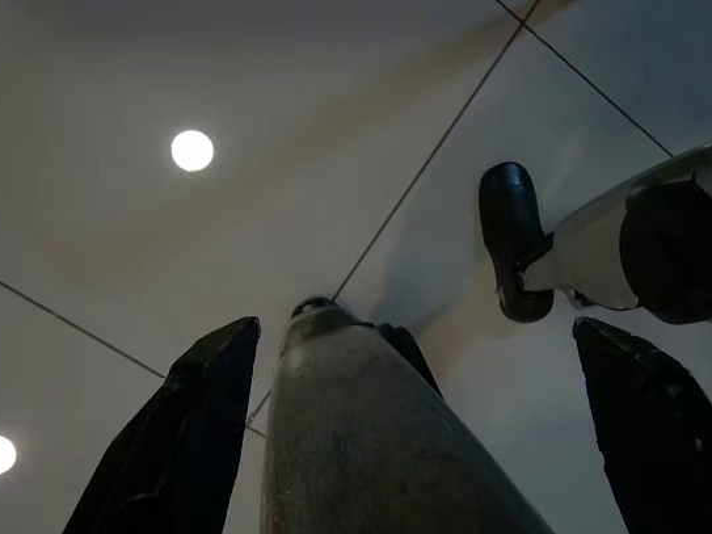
[request] Could you estimate how far the spot at (236, 95) is from the camera? Tell me briefly.
[reply] 58.8 centimeters from the camera.
[request] Let me check the distance from the spot at (432, 79) to the spot at (240, 196). Tell me briefly.
[reply] It's about 25.6 centimeters.
[request] What's the depth to the spot at (467, 130)? Tell me briefly.
[reply] The spot at (467, 130) sits about 62.7 centimeters away.
[request] Camera distance of the spot at (365, 284)? Tell me briefly.
[reply] About 63.9 centimeters from the camera.
[request] What is the range offset of the spot at (240, 196) behind the spot at (245, 370)? Tell me briefly.
[reply] Depth difference is 49.8 centimeters.
[request] Does the gap between the lens and the spot at (356, 108) exceed 20 centimeters? Answer yes or no.
[reply] yes
